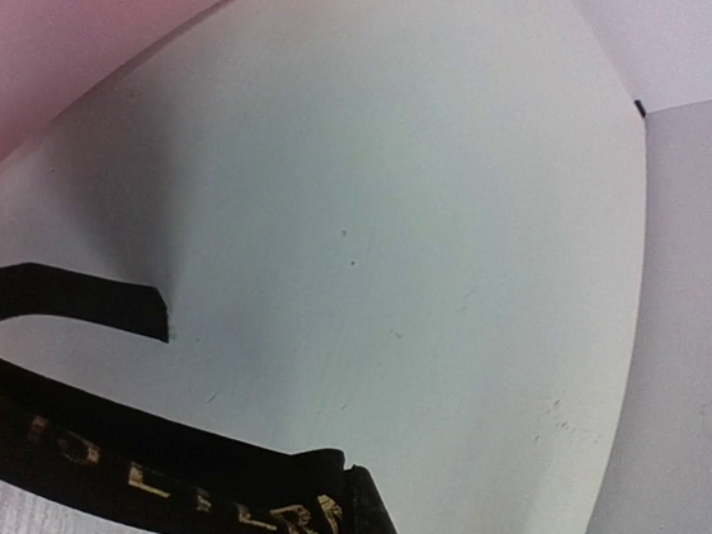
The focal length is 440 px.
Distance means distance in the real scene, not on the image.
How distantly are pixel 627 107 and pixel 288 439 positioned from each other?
1.767 ft

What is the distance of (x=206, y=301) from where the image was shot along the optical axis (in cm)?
14.7

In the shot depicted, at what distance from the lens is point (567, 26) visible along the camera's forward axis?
0.36 m

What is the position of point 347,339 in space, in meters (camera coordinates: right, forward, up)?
(-0.004, 0.182, -0.030)

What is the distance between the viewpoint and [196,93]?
0.15m

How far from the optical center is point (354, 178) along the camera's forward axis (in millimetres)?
188

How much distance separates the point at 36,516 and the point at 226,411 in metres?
0.08

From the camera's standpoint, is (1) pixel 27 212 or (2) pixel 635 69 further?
(2) pixel 635 69

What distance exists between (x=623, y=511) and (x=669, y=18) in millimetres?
556

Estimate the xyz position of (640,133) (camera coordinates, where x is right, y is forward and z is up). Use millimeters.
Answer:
(376, 476, 174)

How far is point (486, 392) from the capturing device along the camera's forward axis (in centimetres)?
23.8

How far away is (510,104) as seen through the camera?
27.1 cm

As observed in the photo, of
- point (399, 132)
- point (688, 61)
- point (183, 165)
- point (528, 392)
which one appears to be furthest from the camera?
point (688, 61)

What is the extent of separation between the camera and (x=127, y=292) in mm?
131

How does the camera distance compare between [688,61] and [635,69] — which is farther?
[635,69]

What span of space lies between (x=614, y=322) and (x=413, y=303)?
0.27 m

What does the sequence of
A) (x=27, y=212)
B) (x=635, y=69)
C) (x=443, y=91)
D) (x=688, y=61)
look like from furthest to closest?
(x=635, y=69) > (x=688, y=61) > (x=443, y=91) > (x=27, y=212)

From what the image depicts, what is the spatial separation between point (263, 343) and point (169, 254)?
0.05 m

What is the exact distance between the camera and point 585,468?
0.33 metres

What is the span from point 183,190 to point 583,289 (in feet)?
0.99

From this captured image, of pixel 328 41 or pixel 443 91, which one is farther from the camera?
pixel 443 91

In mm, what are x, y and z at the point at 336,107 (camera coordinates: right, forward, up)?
(-8, 185, 71)

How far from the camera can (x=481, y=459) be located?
0.772 feet
